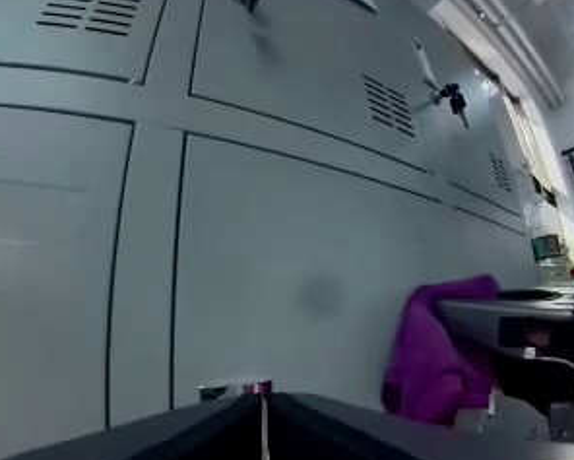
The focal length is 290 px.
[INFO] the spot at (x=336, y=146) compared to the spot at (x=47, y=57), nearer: the spot at (x=47, y=57)
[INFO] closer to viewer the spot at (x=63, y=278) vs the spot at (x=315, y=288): the spot at (x=63, y=278)
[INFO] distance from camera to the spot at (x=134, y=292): 13.1 centimeters
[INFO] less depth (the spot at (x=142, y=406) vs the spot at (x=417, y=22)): the spot at (x=142, y=406)
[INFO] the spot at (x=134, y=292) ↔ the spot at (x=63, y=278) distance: 3.6 centimeters
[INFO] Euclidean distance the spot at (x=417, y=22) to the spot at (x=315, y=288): 56.8 centimeters
